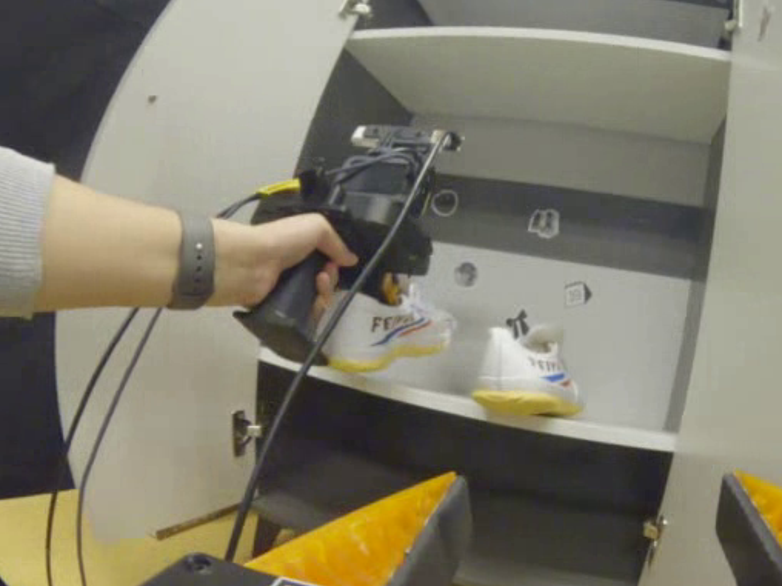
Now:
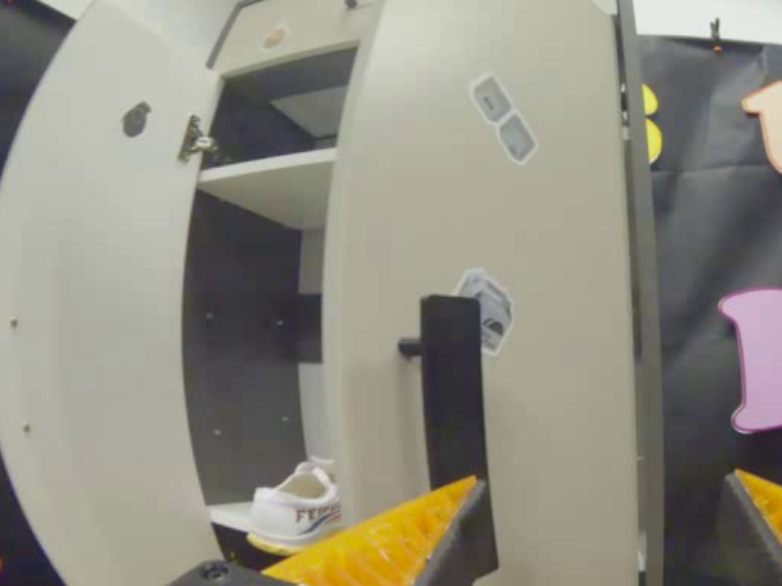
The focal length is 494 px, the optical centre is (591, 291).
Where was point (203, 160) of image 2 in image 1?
[357, 22]
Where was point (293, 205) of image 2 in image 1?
[417, 82]
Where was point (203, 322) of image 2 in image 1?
[313, 165]
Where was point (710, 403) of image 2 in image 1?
hidden
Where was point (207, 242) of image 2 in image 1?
[336, 96]
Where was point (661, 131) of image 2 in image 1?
hidden
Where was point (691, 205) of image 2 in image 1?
hidden
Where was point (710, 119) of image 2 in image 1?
out of view
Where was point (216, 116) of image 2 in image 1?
out of view
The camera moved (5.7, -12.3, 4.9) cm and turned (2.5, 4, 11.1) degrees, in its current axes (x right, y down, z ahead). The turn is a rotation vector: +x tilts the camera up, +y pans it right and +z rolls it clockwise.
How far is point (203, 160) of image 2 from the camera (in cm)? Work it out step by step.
Match in image 1: (357, 22)
Lens distortion: too large to triangulate
Depth: about 43.6 cm
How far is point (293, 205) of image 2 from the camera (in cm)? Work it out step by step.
Match in image 1: (417, 82)
Lens distortion: too large to triangulate
Depth: about 56.5 cm
